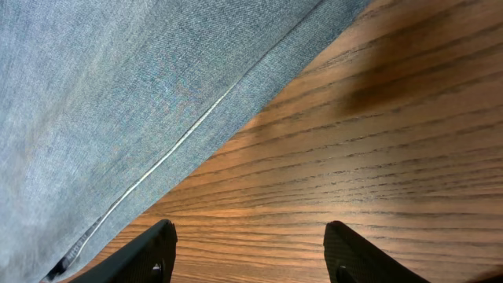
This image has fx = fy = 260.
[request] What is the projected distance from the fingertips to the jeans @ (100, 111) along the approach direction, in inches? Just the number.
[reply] 3.8
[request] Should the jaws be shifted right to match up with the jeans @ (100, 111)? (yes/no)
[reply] No.
